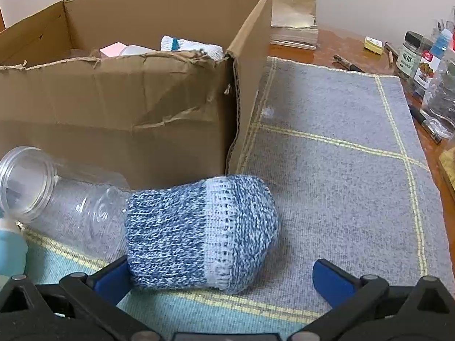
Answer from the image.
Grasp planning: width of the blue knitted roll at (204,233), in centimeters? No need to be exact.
7 cm
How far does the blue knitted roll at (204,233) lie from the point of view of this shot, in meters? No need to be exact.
0.12 m
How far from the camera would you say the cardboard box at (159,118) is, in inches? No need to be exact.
5 in
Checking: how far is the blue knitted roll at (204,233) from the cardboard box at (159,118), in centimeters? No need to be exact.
6 cm
